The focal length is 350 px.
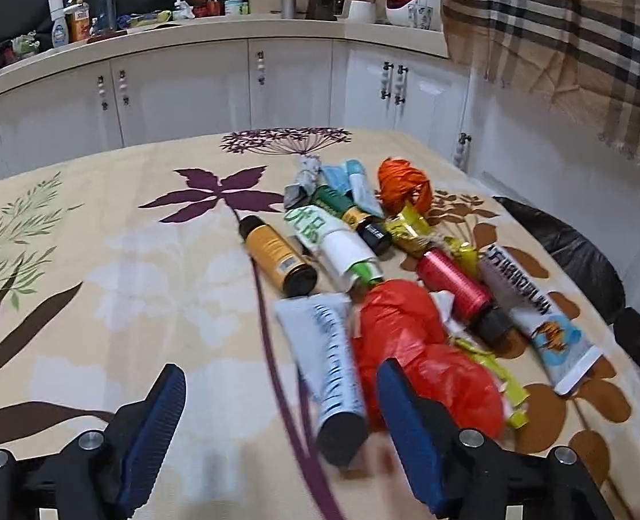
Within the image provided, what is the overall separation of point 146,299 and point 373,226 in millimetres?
157

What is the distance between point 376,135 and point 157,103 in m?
0.83

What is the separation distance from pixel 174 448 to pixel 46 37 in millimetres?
1798

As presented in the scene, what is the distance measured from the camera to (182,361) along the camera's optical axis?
0.16 metres

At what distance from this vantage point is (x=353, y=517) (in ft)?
0.36

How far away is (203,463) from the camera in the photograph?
0.12 metres

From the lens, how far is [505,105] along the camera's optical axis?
60.3cm

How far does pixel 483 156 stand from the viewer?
2.304 ft

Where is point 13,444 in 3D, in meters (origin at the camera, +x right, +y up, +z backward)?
(-0.148, -0.090, -0.104)

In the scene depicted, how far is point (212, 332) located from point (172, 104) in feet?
3.42

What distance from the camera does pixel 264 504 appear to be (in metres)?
0.11

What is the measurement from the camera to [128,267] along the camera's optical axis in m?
0.22

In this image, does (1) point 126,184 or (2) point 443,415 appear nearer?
(2) point 443,415

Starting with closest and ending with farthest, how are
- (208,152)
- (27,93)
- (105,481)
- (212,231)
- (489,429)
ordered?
(105,481)
(489,429)
(212,231)
(208,152)
(27,93)

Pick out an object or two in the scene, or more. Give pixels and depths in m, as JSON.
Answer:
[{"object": "orange bottle", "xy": [275, 257], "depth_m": 0.204}, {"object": "cluttered counter", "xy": [103, 28], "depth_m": 1.037}, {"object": "floral tablecloth", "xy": [46, 298], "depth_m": 0.184}, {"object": "red bottle", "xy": [459, 286], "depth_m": 0.196}, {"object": "long white-and-blue tube", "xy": [530, 309], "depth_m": 0.182}, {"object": "red plastic bag", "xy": [413, 349], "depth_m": 0.132}]

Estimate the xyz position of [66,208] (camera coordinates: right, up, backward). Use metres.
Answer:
(-0.249, 0.056, -0.280)

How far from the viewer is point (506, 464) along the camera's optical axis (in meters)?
0.06

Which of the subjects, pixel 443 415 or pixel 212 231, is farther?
pixel 212 231
